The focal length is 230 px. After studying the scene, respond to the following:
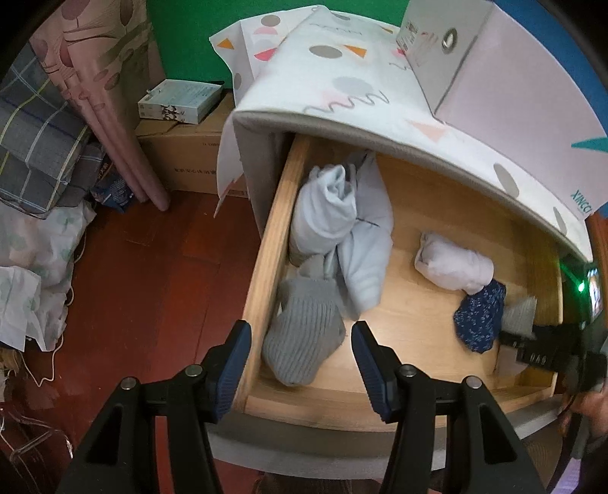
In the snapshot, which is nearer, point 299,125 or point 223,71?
point 299,125

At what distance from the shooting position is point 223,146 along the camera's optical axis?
162 mm

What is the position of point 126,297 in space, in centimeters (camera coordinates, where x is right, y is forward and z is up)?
(-47.5, 50.6, -9.8)

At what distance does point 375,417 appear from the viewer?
131 millimetres

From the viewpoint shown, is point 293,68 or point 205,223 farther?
point 205,223

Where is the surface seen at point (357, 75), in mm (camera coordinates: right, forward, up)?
(45, 138, 148)

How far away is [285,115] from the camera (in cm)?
12.0

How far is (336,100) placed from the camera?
124 millimetres

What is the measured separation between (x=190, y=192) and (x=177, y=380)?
25.35 inches

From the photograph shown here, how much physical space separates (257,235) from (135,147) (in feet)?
1.19

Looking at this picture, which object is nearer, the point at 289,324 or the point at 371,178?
the point at 289,324

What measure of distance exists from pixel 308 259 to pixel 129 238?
632 millimetres

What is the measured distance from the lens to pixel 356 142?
0.12m

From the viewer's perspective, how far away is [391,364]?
0.08 meters

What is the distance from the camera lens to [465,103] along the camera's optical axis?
0.11 metres

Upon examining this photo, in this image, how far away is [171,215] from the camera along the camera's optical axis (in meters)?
0.58

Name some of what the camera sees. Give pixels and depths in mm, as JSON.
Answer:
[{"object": "grey ribbed knit roll", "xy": [304, 342], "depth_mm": 156}, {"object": "navy floral-print cloth", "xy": [480, 319], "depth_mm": 204}]

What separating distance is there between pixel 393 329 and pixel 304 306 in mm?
119
